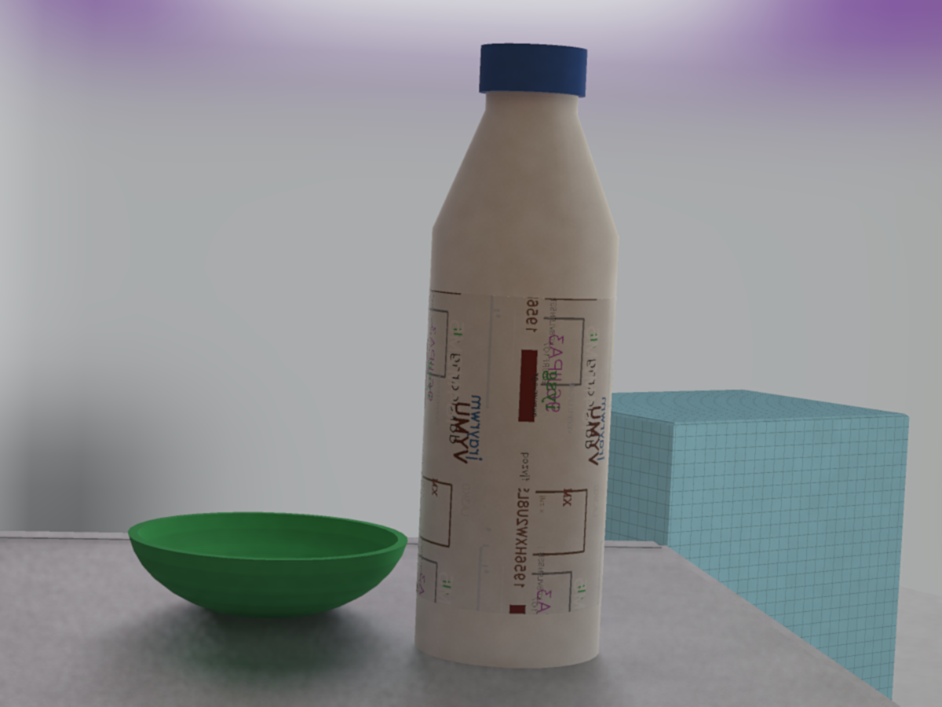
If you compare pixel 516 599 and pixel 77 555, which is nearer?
pixel 516 599

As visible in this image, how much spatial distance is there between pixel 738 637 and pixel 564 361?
11.4cm

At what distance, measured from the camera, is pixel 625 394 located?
2.676m

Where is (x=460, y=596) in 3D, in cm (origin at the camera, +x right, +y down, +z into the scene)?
(-0.3, 6.7, 54.4)

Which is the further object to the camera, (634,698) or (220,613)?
(220,613)

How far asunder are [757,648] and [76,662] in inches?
7.72

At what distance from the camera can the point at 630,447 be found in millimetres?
2415

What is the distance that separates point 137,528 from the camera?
0.609 m

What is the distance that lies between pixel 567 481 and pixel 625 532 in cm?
189.9

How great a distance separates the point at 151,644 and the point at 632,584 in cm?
18.6

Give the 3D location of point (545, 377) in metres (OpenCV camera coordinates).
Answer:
(0.020, 0.006, 0.537)

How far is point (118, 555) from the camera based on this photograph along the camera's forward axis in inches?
26.80

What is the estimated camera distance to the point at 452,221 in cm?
54.4

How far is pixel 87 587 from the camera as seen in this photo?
62.4cm

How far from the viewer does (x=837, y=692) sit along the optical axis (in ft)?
1.742

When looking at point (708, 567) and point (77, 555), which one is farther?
point (708, 567)

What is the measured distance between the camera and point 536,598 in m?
0.541

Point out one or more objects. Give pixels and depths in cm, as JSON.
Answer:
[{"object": "bottle", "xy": [519, 379], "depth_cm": 53.6}]
